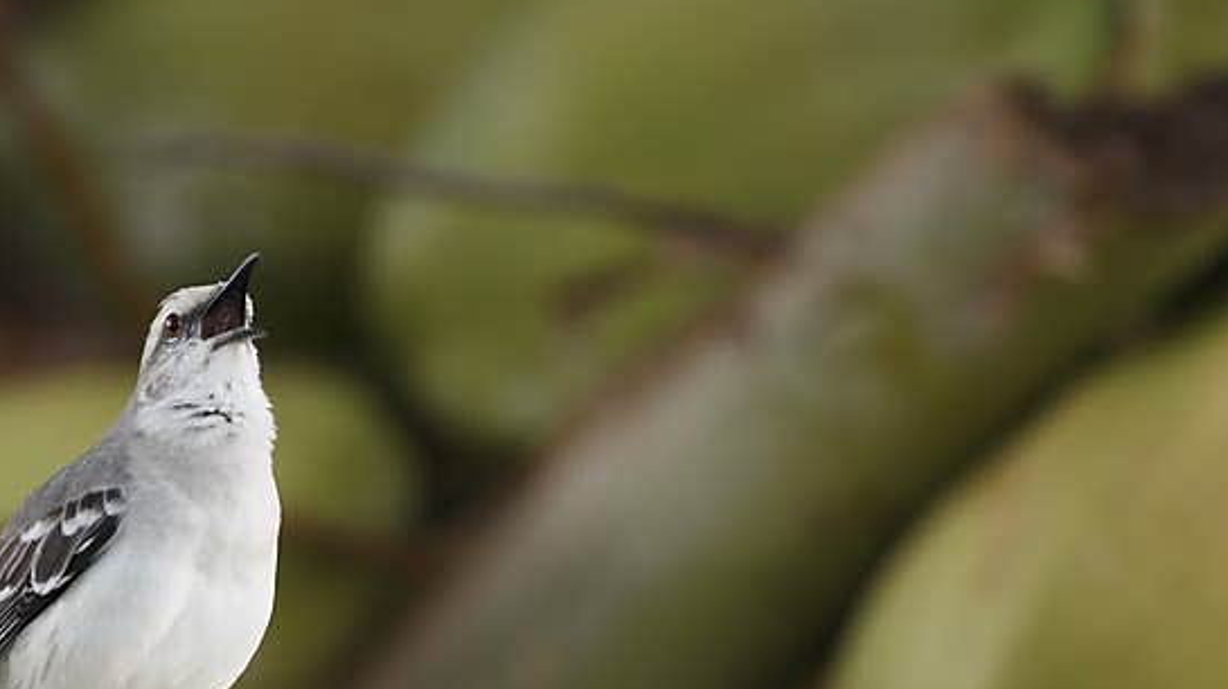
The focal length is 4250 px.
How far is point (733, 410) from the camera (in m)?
1.387
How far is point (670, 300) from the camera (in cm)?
152.9
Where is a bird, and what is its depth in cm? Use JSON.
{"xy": [55, 660], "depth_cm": 90.5}
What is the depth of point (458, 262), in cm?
150.5
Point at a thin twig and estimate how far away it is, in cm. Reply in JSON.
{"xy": [460, 185], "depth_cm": 125.5}
